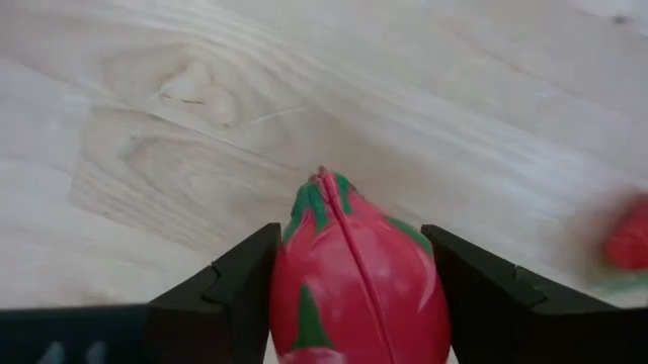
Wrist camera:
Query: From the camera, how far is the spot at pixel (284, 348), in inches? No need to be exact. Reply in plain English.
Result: From where the picture was taken, the spot at pixel (284, 348) is about 3 inches away.
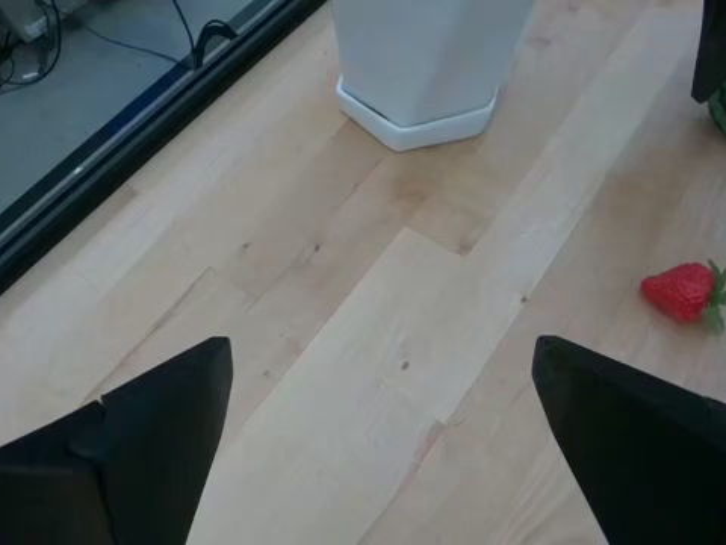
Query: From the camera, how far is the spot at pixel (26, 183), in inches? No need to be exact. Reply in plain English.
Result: From where the picture was taken, the spot at pixel (26, 183) is about 64 inches away.
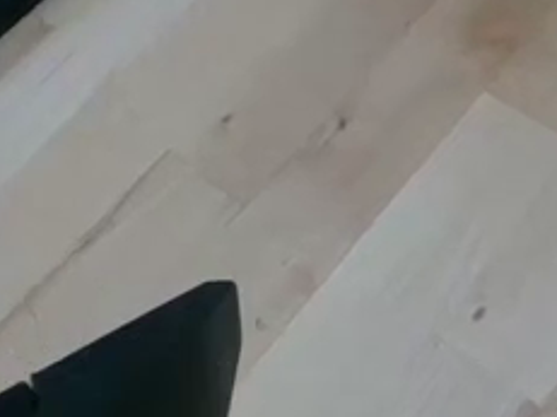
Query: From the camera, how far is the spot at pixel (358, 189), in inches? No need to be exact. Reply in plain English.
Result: From where the picture was taken, the spot at pixel (358, 189) is about 13 inches away.
